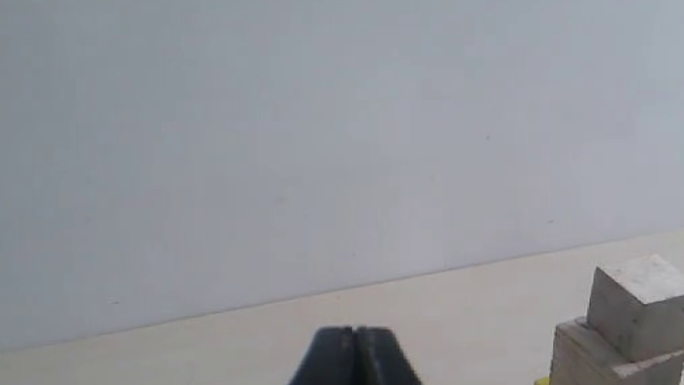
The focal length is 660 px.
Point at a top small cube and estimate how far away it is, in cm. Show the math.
Location: (645, 304)
Edge pixels: (635, 359), (653, 255)
Span in pixels = sqrt((653 - 635)^2 + (359 - 255)^2) = 106 px
Real span: about 6.1 cm
Depth = focal length * real span / span in pixels = 660 * 6.1 / 106 = 38.0 cm
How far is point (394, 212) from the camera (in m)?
0.731
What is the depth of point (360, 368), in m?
0.099
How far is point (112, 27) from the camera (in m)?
0.568
